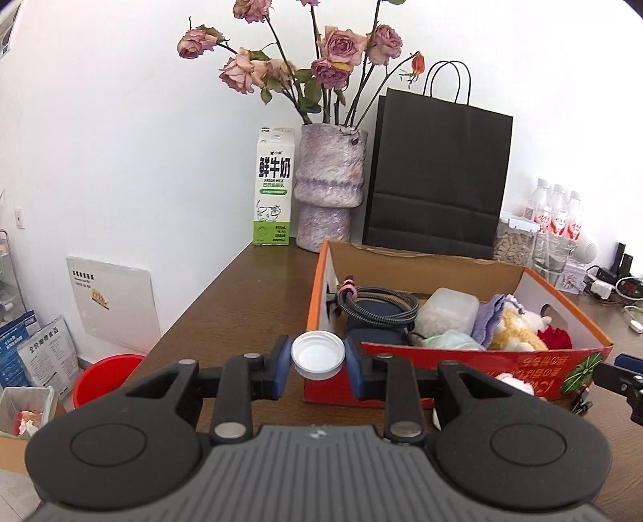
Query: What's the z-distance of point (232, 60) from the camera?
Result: 14.0 inches, roughly.
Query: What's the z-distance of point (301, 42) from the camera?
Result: 20.3 inches, roughly.
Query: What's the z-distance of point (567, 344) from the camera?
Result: 9.5 inches, roughly.
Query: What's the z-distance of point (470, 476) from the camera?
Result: 1.6 inches, roughly.
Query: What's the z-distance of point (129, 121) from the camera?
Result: 24.2 inches, roughly.
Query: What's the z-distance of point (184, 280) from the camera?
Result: 30.2 inches, roughly.
